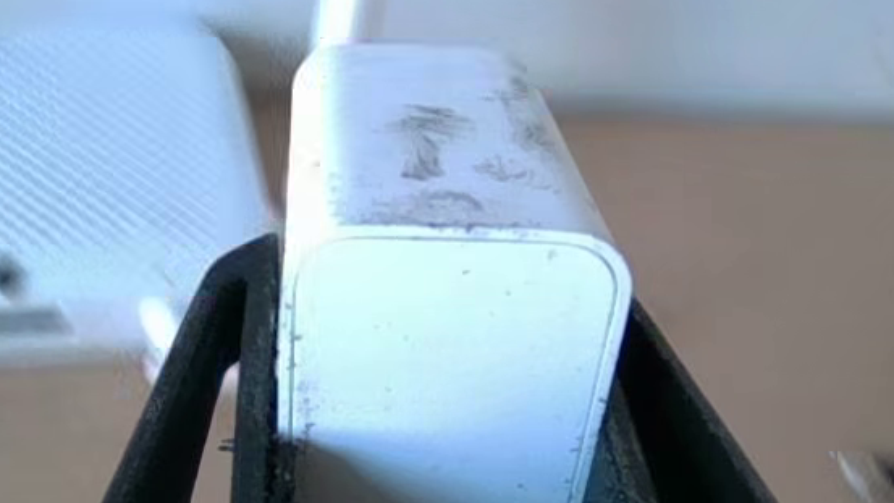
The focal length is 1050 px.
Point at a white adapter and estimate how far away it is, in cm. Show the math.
Position in the image: (453, 319)
Opposite edges: (280, 362), (611, 374)
Span in the image = sqrt((611 - 280)^2 + (374 - 362)^2) = 331 px
Actual span ≈ 2.9 cm
Distance from the camera = focal length * actual span / span in the image = 1050 * 2.9 / 331 = 9.2 cm
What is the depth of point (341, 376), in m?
0.094
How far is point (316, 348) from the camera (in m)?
0.093
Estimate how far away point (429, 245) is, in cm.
8.7
